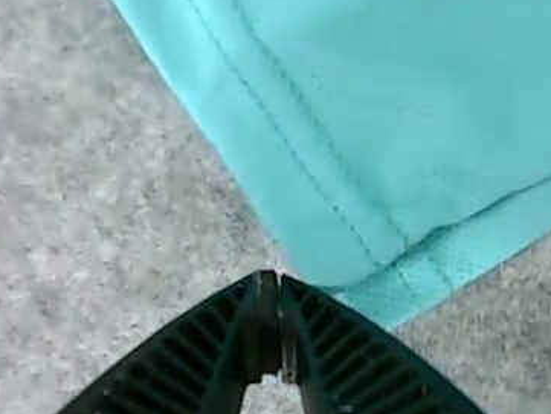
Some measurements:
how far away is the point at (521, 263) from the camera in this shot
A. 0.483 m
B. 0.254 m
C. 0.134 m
C.
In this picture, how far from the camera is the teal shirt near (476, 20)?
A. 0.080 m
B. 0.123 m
B.
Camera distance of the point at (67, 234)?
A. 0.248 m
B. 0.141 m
B.
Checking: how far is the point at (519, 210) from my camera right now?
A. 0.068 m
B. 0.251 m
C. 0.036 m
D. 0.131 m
D.
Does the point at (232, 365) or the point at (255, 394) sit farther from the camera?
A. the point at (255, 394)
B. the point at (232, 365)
A.
